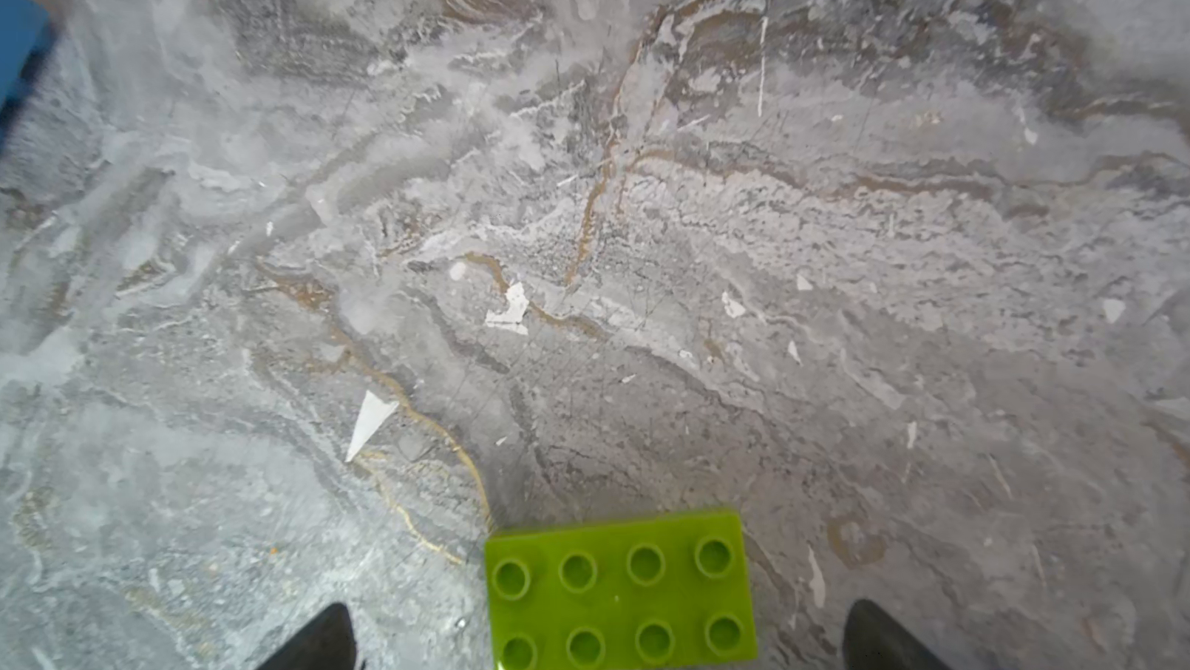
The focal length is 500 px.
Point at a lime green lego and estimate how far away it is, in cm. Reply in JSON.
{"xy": [629, 594], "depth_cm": 12.1}
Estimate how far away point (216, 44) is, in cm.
16.1
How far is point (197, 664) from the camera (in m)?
0.14
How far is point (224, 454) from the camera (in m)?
0.15
